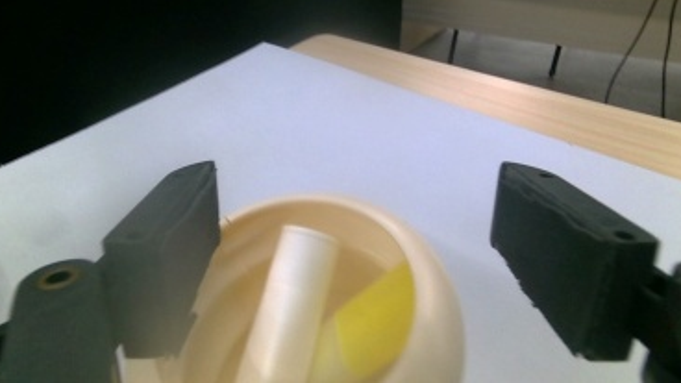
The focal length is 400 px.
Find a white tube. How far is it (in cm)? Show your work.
Pixel: (289, 304)
Endpoints: (262, 302), (319, 318)
Span in the image = sqrt((319 - 262)**2 + (318 - 302)**2) = 59 px
True span ~ 2.2 cm
Depth = focal length * true span / span in the image = 400 * 2.2 / 59 = 14.9 cm
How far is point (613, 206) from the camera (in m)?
0.243
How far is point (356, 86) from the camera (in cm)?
41.3
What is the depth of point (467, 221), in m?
0.253
